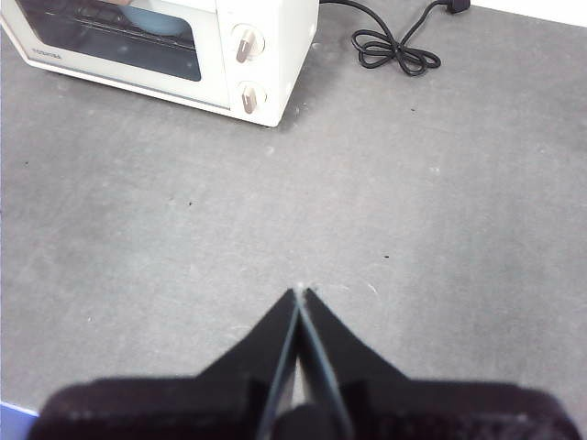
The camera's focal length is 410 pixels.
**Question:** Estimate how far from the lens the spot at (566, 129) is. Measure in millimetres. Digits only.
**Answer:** 605

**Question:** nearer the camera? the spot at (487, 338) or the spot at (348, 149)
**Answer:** spot at (487, 338)

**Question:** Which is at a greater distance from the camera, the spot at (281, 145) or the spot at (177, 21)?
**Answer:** spot at (281, 145)

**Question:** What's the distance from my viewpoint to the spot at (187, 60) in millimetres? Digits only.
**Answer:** 484

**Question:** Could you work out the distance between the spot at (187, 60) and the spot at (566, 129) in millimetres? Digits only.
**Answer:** 535

